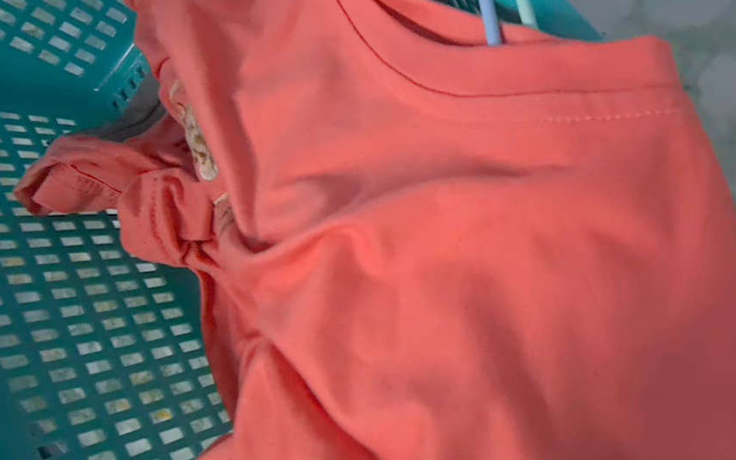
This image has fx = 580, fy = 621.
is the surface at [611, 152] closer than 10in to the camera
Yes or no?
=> yes
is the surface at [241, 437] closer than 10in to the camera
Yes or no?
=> yes
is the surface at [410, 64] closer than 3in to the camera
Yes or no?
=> no
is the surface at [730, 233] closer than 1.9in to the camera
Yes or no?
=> no
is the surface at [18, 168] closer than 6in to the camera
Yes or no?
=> no
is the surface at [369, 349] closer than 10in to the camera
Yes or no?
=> yes
